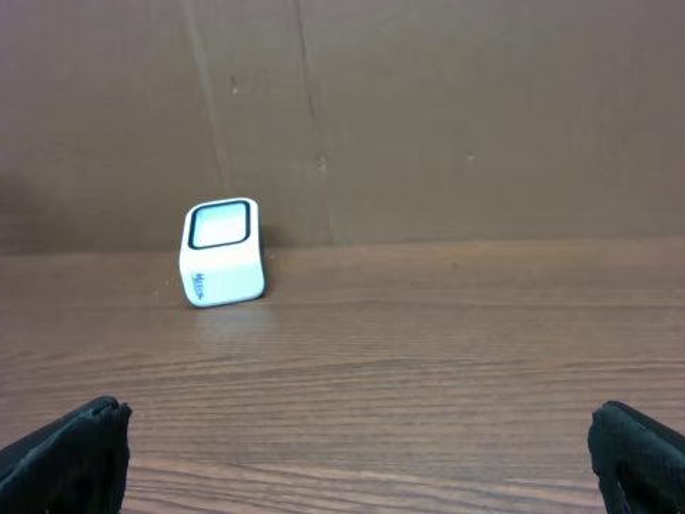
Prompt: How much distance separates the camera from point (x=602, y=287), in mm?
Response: About 470 mm from the camera.

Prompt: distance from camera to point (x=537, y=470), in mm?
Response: Approximately 288 mm.

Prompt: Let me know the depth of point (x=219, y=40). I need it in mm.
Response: The depth is 578 mm.

